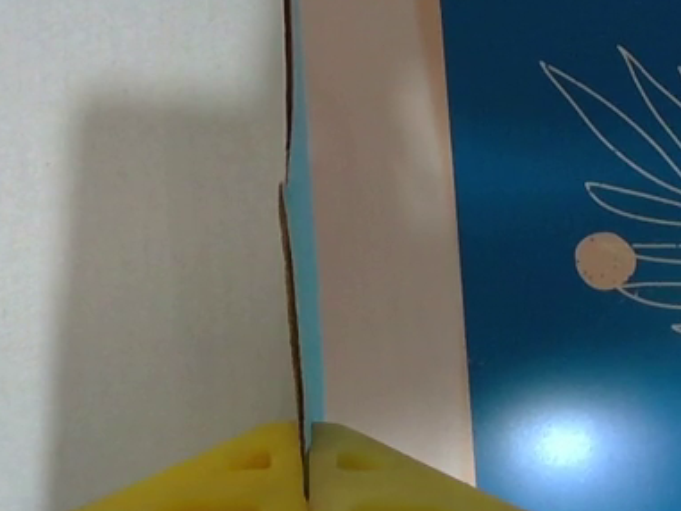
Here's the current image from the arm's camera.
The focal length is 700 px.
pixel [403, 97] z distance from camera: 46.5 centimeters
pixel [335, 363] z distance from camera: 48.4 centimeters
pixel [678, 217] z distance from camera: 43.6 centimeters
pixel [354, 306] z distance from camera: 48.0 centimeters
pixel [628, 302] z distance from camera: 44.6 centimeters
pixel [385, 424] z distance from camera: 48.0 centimeters
